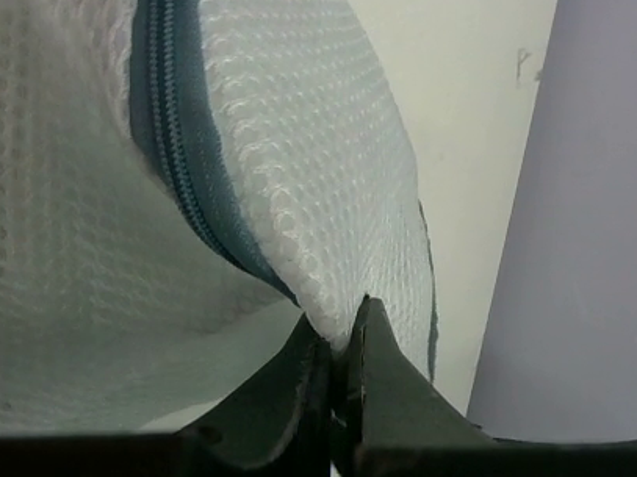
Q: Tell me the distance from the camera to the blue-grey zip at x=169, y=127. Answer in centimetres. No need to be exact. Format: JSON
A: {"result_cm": 11}
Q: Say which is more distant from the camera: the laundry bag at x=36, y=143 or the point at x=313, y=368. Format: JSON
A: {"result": "laundry bag at x=36, y=143"}
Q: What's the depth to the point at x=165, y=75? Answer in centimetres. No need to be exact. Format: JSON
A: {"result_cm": 11}
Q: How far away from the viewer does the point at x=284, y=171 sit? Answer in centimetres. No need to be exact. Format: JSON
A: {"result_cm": 11}
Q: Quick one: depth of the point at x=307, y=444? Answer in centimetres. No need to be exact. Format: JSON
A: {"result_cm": 7}
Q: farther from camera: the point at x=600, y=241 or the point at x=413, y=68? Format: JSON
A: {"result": "point at x=600, y=241"}
